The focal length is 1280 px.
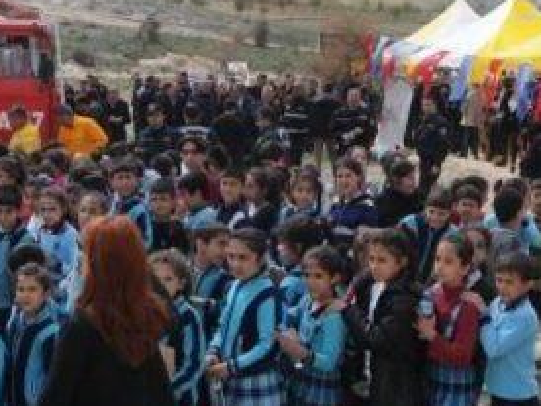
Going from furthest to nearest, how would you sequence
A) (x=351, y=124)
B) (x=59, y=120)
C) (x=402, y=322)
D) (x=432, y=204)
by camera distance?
(x=351, y=124)
(x=59, y=120)
(x=432, y=204)
(x=402, y=322)

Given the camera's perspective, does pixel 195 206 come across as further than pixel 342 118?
No

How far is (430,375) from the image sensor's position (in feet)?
18.5

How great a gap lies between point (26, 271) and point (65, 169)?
4.55 meters

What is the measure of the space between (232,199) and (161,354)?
3.95 meters

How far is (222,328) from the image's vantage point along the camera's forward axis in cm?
569

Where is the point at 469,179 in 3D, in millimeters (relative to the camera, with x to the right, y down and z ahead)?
(1238, -146, 7989)

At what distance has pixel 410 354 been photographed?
17.9 feet

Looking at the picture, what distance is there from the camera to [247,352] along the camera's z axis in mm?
5552

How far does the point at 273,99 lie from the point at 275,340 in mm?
15110

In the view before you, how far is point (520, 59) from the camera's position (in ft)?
70.2

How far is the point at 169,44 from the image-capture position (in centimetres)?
5413

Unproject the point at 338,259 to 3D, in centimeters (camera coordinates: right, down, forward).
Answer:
(29, 24, 551)

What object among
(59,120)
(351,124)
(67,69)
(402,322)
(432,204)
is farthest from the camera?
(67,69)

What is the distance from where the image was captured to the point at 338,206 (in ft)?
27.7

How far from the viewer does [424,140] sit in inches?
642

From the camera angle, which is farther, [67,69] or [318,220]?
[67,69]

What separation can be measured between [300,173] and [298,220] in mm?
1778

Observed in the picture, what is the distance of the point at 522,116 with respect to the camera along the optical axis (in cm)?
2107

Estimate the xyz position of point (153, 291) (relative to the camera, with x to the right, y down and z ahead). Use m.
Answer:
(-0.40, 0.30, 4.37)

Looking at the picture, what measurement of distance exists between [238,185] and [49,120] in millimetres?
6298

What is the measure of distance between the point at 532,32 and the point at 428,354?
1937 centimetres

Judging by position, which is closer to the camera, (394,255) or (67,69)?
(394,255)
